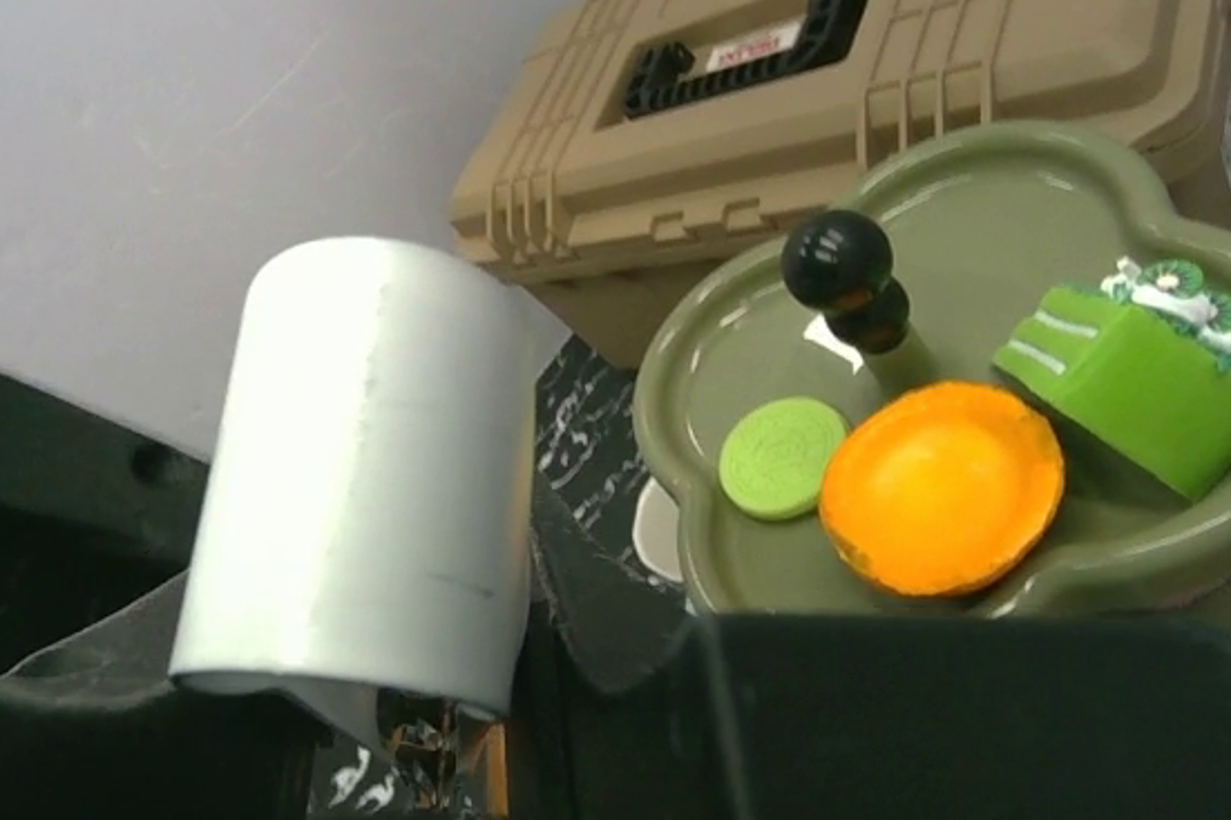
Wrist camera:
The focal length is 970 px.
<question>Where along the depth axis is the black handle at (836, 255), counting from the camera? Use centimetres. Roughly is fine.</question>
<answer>26 centimetres</answer>
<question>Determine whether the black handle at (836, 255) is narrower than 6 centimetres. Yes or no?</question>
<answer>Yes</answer>
